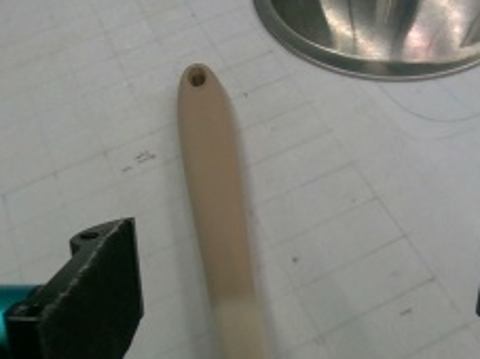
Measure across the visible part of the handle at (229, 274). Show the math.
Physical size ≈ 1.8 cm
Opposite edges: (206, 278), (254, 270)
Apparent size = √((254 - 206)² + (278 - 270)²) = 49 px
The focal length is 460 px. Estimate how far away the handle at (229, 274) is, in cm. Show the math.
Distance from the camera = focal length × physical size / apparent size = 460 × 1.8 / 49 = 16.9 cm
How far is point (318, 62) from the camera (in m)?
0.218
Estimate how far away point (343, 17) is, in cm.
22.6
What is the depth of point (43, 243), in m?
0.187
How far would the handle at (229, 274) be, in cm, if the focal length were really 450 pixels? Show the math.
Distance from the camera = focal length × physical size / apparent size = 450 × 1.8 / 49 = 16.5 cm
